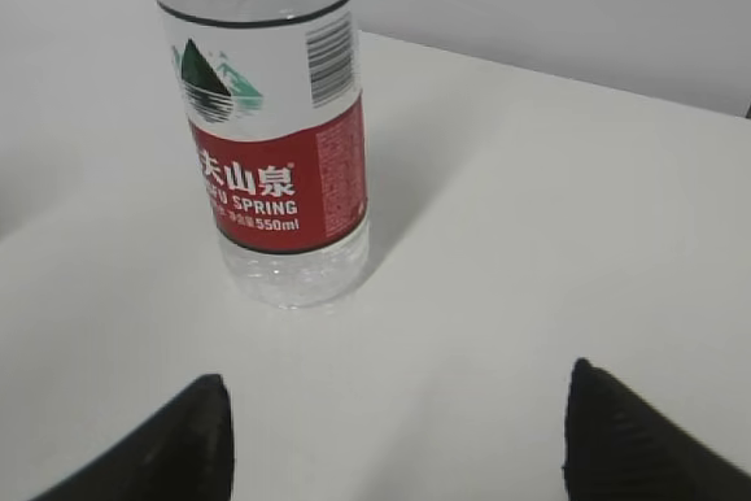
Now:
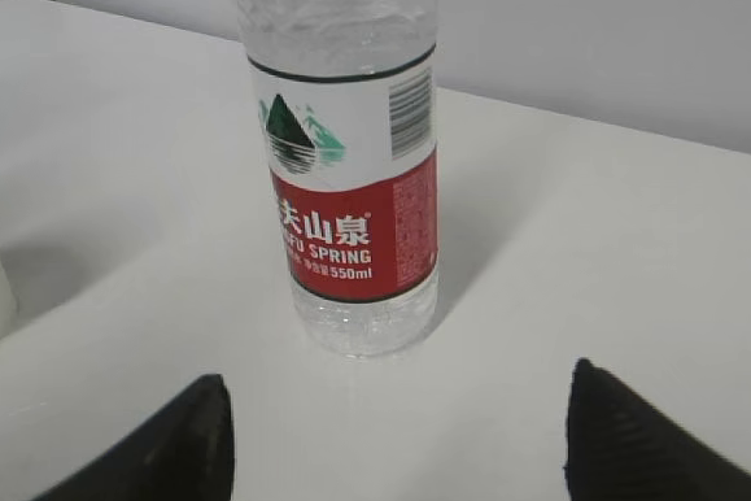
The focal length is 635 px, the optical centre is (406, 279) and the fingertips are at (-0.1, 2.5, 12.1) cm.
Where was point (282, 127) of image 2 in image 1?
[196, 74]
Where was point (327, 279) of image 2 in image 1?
[253, 231]
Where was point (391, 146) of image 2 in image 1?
[312, 94]
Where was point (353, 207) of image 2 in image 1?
[275, 157]
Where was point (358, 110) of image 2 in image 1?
[275, 57]
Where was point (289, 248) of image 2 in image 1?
[213, 200]
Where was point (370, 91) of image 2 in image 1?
[286, 37]
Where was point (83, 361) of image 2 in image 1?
[3, 317]
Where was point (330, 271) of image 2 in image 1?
[255, 223]
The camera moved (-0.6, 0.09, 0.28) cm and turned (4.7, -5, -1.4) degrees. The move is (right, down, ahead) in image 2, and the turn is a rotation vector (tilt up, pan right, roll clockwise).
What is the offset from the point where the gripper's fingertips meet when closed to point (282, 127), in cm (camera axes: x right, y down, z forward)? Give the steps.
In image 1: (196, 74)
Lens distortion: small, but the parallax is too slight for a reliable depth
Depth ≈ 21.6 cm
Right of the camera = (x - centre x) × depth / focal length = (282 - 406) × 21.6 / 635 = -4.2 cm
Down from the camera = (y - centre y) × depth / focal length = (127 - 279) × 21.6 / 635 = -5.2 cm
From the fingertips = (right, down, depth) - fingertips = (-4.2, -5.2, 21.6) - (-0.1, 2.5, 12.1) = (-4.1, -7.7, 9.5) cm
Would closing now pinch that exact spot? no
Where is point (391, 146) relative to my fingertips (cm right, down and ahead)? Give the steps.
In image 1: (312, 94)
Lens distortion: small
Without the rotation = (312, 94) rotated by (-4.7, 5, 1.4) degrees = (373, 149)
Disparity in x = 373 - 391 = -18 px
Pixels from centre = 373 - 406 = -33 px
Depth = (focal length × move right - pixels from centre × move ahead) / disparity = (635 × (-0.6) - (-33) × 0.28) / (-18) = (-381 - (-9.24)) / (-18) = -371.76 / (-18) = 20.7 cm
Right of the camera = (x - centre x) × depth / focal length = (391 - 406) × 20.7 / 635 = -0.5 cm
Down from the camera = (y - centre y) × depth / focal length = (146 - 279) × 20.7 / 635 = -4.3 cm
From the fingertips = (right, down, depth) - fingertips = (-0.5, -4.3, 20.7) - (-0.1, 2.5, 12.1) = (-0.4, -6.8, 8.6) cm
Would closing now pinch that exact spot? no
